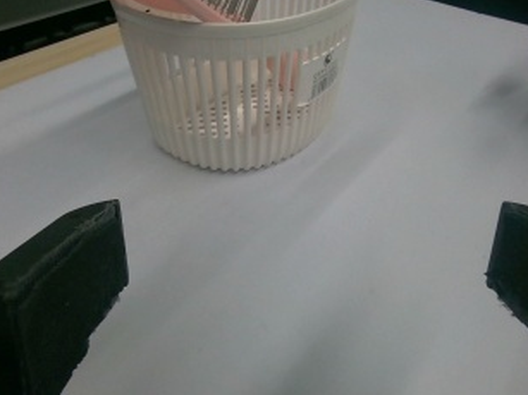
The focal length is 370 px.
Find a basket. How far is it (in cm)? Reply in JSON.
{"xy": [241, 86], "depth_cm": 20.5}
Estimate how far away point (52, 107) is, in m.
0.30
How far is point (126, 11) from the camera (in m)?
0.18
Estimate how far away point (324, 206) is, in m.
0.23
